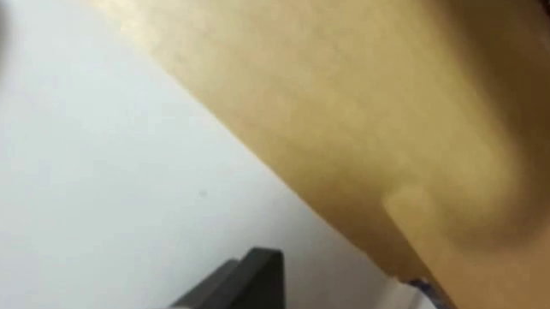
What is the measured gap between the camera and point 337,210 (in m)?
0.20

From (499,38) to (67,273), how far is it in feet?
0.66

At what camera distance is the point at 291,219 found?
160 mm

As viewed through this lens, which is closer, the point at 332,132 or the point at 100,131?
the point at 100,131

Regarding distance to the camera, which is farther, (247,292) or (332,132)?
(332,132)

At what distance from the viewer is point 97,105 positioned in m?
0.14

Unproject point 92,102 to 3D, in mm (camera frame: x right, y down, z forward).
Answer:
(-39, -11, 138)

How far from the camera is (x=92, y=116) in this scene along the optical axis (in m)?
0.14

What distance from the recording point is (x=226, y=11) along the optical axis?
7.35 inches

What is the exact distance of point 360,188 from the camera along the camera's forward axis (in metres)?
0.21

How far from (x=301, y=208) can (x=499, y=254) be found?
0.12m

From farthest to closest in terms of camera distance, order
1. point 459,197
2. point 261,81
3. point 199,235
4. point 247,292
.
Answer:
point 459,197 > point 261,81 > point 199,235 > point 247,292

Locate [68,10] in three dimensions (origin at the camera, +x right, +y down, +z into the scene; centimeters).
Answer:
(-4.3, -3.0, 13.7)

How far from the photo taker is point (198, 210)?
0.488ft

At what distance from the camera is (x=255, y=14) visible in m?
0.19

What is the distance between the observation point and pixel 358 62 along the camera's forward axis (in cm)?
21.4

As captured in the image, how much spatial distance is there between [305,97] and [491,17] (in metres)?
0.11

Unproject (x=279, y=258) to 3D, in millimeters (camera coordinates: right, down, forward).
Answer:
(1, 24, 144)

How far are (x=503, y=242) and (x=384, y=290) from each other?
0.10m

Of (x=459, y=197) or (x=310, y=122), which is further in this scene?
(x=459, y=197)

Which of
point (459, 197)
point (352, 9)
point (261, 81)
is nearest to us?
point (261, 81)

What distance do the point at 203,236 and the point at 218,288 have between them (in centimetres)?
2.3

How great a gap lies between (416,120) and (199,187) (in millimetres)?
105
